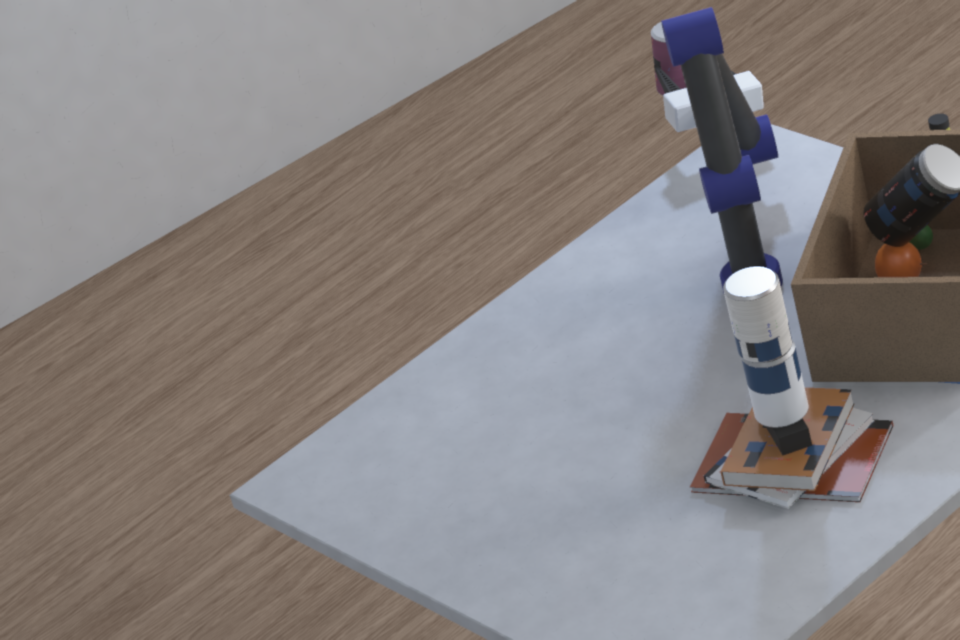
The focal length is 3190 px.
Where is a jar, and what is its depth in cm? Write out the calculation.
Pixel: (914, 196)
Edge pixels: (896, 175), (935, 215)
Size in pixels = sqrt((935 - 896)**2 + (215 - 175)**2) = 56 px
Actual size ~ 7.9 cm
Distance from the camera = focal length * actual size / size in pixels = 3190 * 7.9 / 56 = 450.0 cm
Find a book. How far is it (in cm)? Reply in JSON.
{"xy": [796, 467], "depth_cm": 427.0}
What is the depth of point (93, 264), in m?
6.907
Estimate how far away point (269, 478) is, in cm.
462.0
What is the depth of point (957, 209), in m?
4.695
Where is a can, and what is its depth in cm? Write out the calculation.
Pixel: (777, 390)
Edge pixels: (749, 392), (802, 380)
Size in pixels = sqrt((802 - 749)**2 + (392 - 380)**2) = 54 px
Actual size ~ 7.3 cm
Distance from the camera = focal length * actual size / size in pixels = 3190 * 7.3 / 54 = 431.2 cm
